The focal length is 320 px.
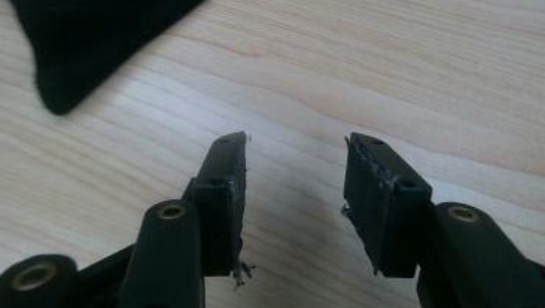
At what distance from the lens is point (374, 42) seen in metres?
0.152

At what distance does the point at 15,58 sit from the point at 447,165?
0.193 metres

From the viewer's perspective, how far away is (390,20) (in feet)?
0.519

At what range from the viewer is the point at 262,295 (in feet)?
0.357

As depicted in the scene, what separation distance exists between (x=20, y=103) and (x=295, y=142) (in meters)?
0.118

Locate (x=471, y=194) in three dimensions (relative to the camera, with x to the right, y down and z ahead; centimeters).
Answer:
(7.6, 1.5, 12.5)

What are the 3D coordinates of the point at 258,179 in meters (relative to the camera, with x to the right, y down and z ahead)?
(-0.006, 0.010, 0.125)

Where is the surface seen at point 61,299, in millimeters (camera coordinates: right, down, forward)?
(-33, 23, 49)

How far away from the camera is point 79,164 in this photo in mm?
124

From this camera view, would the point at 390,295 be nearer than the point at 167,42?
Yes

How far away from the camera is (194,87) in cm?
14.0

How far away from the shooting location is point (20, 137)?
0.418 feet

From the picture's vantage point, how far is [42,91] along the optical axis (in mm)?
127

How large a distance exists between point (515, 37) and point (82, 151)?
0.665 feet

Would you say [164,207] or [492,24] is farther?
[492,24]

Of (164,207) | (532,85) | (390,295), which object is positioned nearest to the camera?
(164,207)

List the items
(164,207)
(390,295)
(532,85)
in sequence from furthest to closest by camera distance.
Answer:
1. (532,85)
2. (390,295)
3. (164,207)

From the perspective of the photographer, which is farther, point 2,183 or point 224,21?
point 224,21

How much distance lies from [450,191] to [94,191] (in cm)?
13.5

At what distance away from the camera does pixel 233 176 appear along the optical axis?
76 millimetres

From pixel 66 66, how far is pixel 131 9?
36 mm

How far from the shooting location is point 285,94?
13.9 cm

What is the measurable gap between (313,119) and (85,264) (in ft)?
0.328
